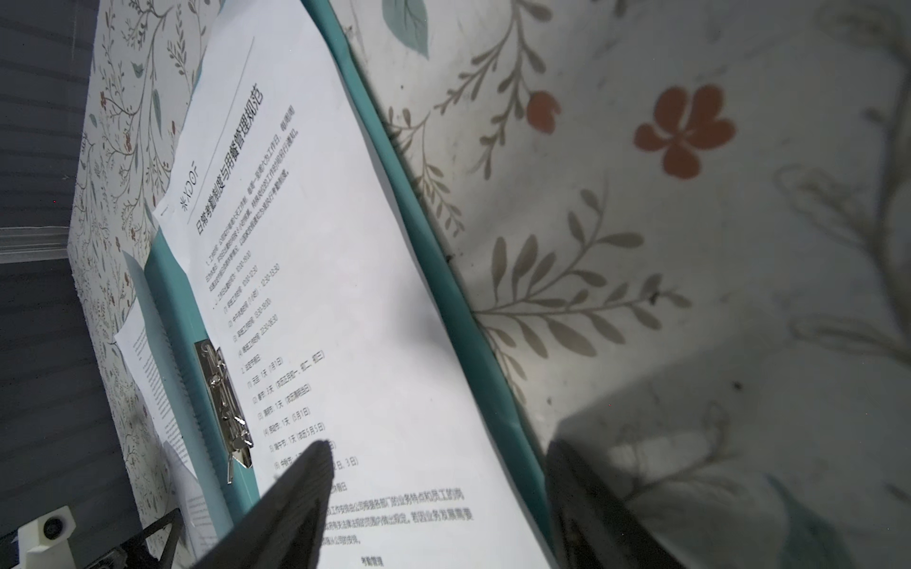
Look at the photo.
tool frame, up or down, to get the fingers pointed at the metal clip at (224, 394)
down
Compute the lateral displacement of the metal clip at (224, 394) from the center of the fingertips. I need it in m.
left 0.156
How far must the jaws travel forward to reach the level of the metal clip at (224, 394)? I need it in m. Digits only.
0.114
